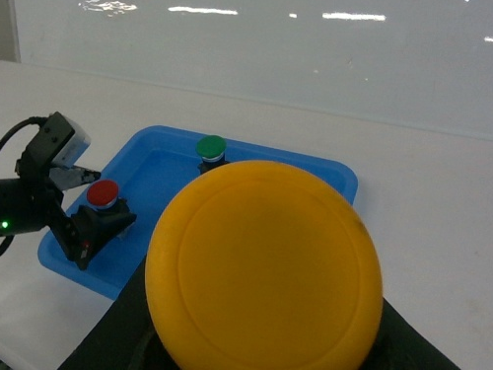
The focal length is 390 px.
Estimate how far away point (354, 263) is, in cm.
6.5
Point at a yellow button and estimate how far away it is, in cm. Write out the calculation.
Pixel: (264, 266)
Endpoints: (145, 265), (380, 265)
Apparent span = 380 - 145 = 235 px
True span ~ 4.0 cm
Distance from the camera = focal length * true span / apparent span = 390 * 4.0 / 235 = 6.6 cm
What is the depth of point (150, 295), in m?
0.063
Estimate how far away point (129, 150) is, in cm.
58.0
